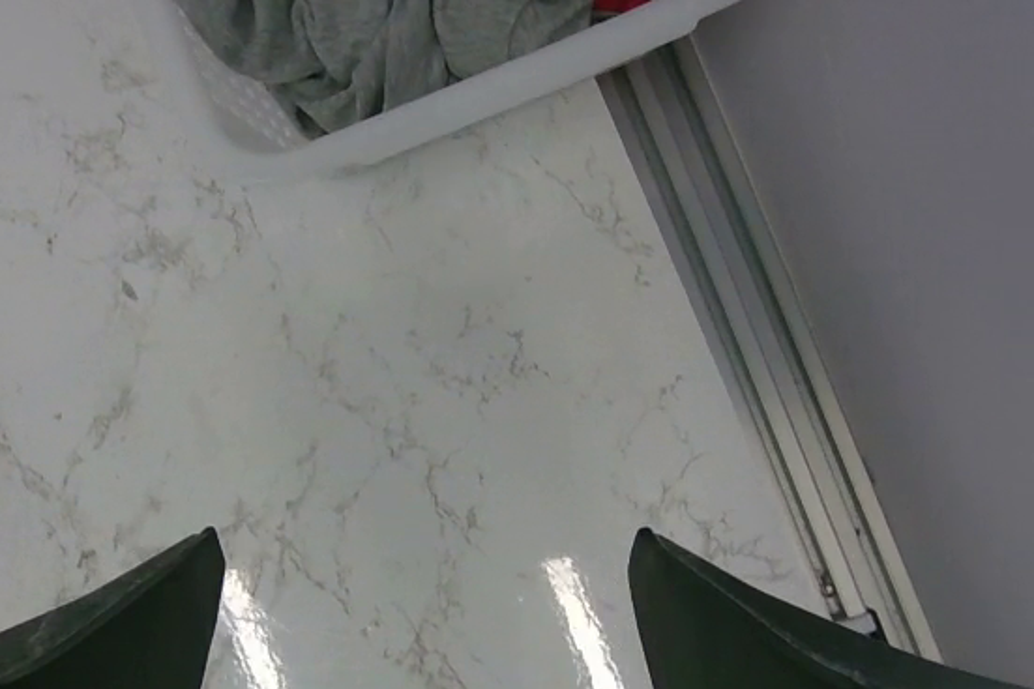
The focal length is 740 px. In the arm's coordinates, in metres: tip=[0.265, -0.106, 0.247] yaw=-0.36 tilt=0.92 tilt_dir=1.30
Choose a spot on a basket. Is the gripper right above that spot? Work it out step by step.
Basket: at (244, 139)
Spot straight below the gripper: (476, 514)
Error right in the image: about -0.092 m
Error up in the image: about 0.161 m
Image right, in the arm's axes = (cos(yaw), sin(yaw)) = (cos(-0.36), sin(-0.36)) = (0.936, -0.352)
Image up, in the arm's axes = (-sin(yaw), cos(yaw)) = (0.352, 0.936)
Move = error right * image right + error up * image up = -0.092 * (0.936, -0.352) + 0.161 * (0.352, 0.936) = (-0.029, 0.183) m
Target = tip + move = (0.265, -0.106) + (-0.029, 0.183) = (0.236, 0.077) m
Length of the move = sqrt((-0.029)^2 + 0.183^2) = 0.185 m
Lined up (within 0.02 m)? 0.185 >= 0.02, so no
